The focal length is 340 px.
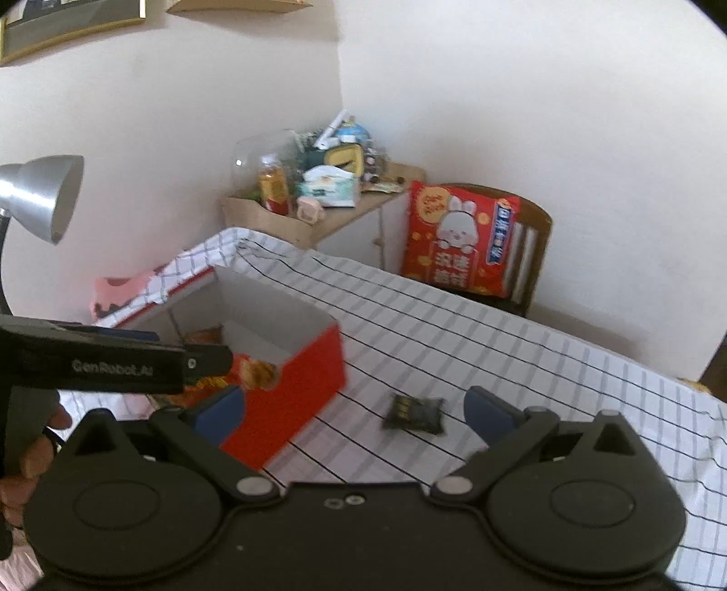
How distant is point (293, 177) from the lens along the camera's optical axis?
0.869m

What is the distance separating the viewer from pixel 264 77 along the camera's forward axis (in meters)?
0.824

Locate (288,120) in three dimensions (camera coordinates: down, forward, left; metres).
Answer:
(-0.617, 0.963, 0.225)

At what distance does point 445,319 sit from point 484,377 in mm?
133

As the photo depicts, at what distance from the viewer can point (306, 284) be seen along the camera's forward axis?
2.122 ft

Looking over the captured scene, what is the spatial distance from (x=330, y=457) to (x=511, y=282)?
3.018 ft

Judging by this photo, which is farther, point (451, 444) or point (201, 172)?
point (201, 172)

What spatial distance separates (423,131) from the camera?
103.3cm

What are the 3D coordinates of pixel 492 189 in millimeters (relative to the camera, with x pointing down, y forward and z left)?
(-387, 983, -433)

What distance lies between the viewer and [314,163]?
93.9 centimetres

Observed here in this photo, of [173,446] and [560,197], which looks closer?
[173,446]

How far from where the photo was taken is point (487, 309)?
0.548 meters

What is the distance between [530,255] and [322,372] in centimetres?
86.5

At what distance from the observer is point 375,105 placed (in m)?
1.066

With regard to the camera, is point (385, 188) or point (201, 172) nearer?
point (201, 172)

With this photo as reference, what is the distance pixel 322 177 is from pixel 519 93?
0.655 meters

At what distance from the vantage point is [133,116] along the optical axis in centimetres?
57.5
